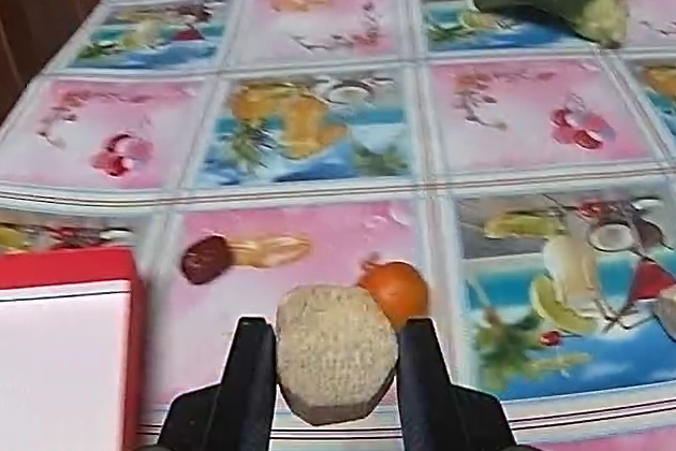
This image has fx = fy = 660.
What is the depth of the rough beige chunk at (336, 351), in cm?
12.3
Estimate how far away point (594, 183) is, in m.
0.35
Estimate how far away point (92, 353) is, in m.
0.28
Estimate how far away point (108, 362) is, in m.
0.28
